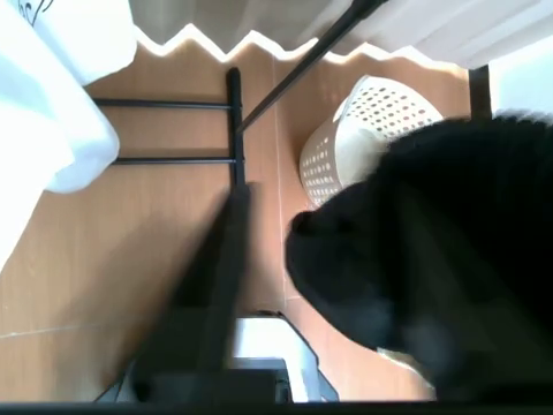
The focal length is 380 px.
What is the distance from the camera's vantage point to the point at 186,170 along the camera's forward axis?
1146mm

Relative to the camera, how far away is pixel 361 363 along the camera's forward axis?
128.5 cm

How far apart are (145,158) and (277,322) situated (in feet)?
1.927

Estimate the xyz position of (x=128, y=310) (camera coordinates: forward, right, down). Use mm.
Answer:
(1081, -423, 295)

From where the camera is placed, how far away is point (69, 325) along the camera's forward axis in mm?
1030

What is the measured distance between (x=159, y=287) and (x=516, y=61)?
4.758ft

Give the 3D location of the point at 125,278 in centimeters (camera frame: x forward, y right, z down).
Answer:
(108.9, -43.6, 20.4)

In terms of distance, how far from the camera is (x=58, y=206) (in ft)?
3.461

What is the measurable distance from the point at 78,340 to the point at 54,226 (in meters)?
0.320

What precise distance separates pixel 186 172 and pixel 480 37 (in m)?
1.053

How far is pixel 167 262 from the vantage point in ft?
3.695

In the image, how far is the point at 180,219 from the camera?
114.2 cm

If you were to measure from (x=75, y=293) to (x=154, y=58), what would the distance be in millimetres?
705

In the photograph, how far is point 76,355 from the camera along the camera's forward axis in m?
1.023

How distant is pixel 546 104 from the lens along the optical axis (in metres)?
1.205

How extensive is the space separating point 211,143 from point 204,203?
0.185 meters

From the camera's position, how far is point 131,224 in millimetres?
1105

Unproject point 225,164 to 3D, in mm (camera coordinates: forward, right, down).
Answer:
(1182, -160, -137)
